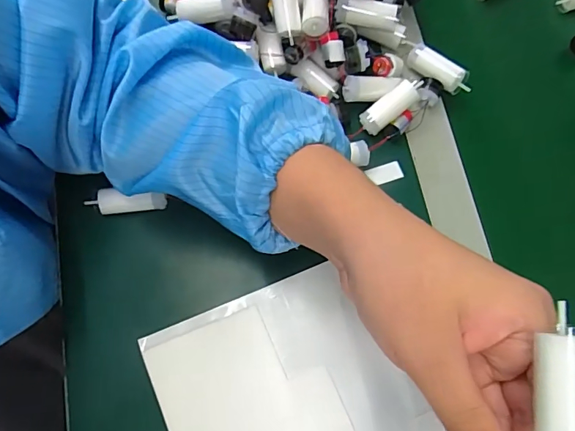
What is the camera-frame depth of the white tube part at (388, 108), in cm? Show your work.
Edges: (362, 128), (422, 82)
Real size across the view ≈ 6.3 cm
Apparent size = √((422 − 362)² + (128 − 82)²) = 76 px
Focal length ≈ 440 px
Depth = focal length × real size / apparent size = 440 × 6.3 / 76 = 36.5 cm
